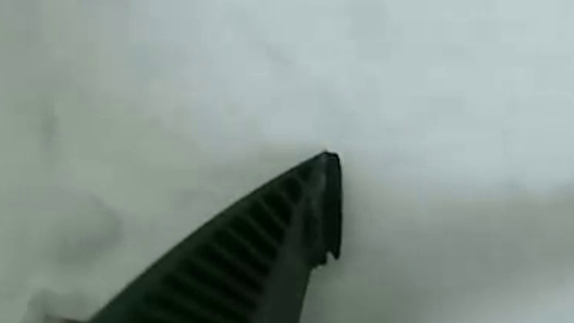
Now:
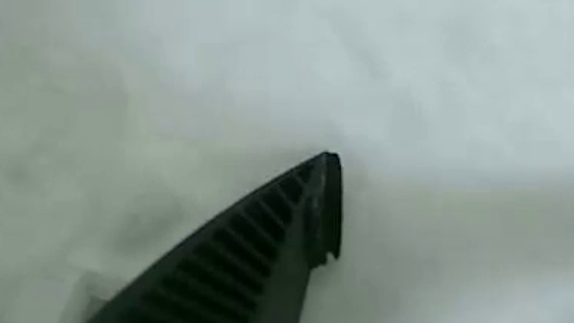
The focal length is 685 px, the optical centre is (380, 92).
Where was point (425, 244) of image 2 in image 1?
[367, 231]
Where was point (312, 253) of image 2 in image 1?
on the gripper
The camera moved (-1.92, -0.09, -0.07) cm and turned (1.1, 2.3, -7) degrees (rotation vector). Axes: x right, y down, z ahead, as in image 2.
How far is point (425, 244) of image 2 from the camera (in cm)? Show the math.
In image 1: (367, 231)
Lens distortion: small
Without the rotation = (367, 231) rotated by (-1.1, -2.3, 7) degrees = (322, 241)
Parallax in x = 322 - 425 = -103 px
Pixels from centre = 322 - 380 = -58 px
Depth = (focal length × move right - pixels from centre × move ahead) / parallax = (685 × (-1.92) - (-58) × (-0.07)) / (-103) = (-1315.2 - 4.06) / (-103) = -1319.26 / (-103) = 12.8 cm
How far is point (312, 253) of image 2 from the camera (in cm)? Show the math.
In image 1: it moves with the camera, so can't triangulate
Depth by eye ≈ 11.6 cm
